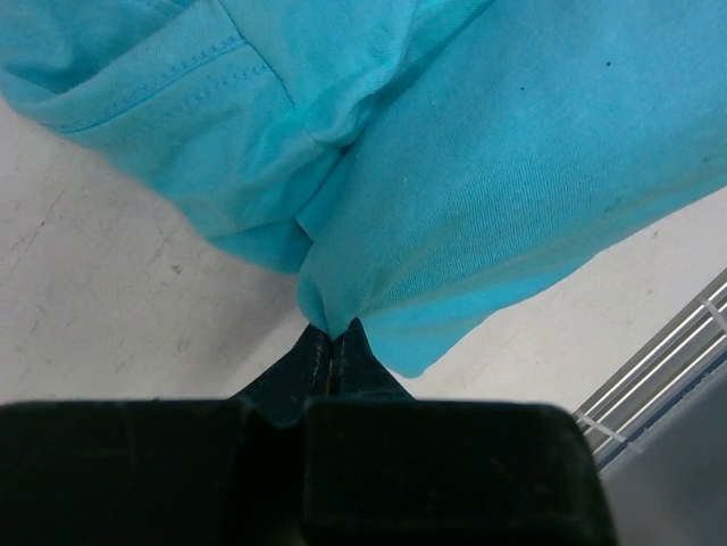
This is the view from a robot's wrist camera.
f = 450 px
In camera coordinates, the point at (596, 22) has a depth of 103 millimeters.
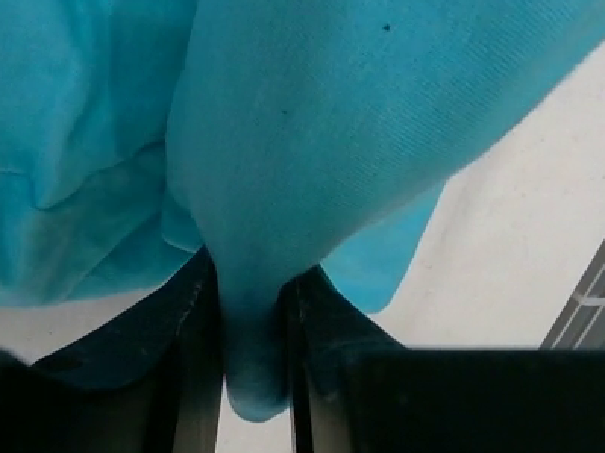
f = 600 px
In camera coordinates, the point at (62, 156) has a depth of 132 millimeters.
